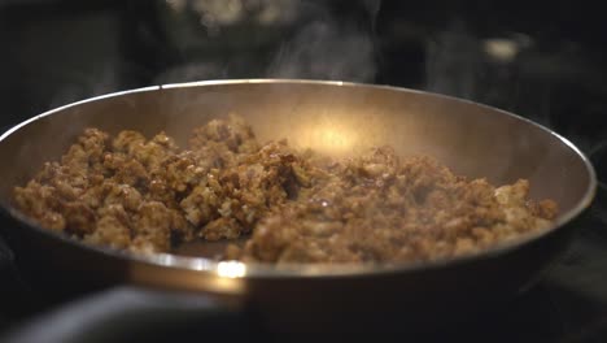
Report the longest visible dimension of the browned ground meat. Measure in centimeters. About 23.5 cm
